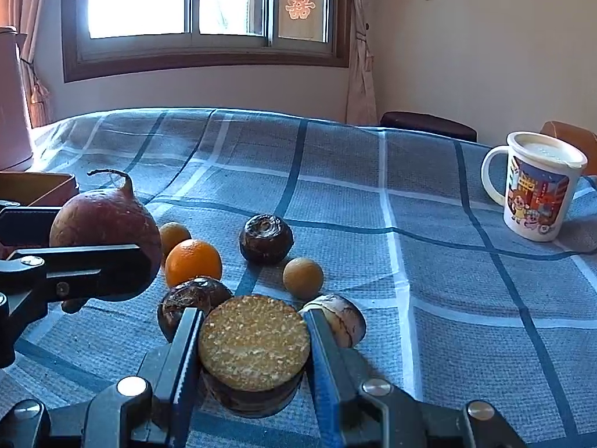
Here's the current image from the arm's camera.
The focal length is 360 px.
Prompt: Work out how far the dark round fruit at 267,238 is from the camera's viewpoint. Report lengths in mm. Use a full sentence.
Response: Measured from the camera, the dark round fruit at 267,238 is 254mm away.

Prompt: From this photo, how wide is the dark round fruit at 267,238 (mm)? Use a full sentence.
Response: The dark round fruit at 267,238 is approximately 39mm in width.

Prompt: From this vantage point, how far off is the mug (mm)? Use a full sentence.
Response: Judging by eye, the mug is 254mm from the camera.

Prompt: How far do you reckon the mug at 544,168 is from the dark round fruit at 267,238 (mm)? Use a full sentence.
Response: The direct distance between the mug at 544,168 and the dark round fruit at 267,238 works out to 279mm.

